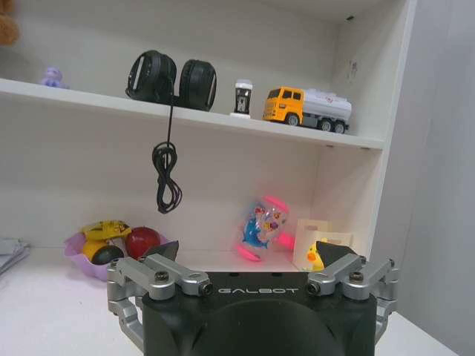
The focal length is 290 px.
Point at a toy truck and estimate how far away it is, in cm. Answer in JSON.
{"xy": [312, 107], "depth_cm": 64.2}
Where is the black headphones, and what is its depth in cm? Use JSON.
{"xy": [152, 76], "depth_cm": 49.2}
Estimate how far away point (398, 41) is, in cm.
61.9
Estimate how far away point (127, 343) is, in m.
0.405
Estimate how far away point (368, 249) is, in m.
0.656
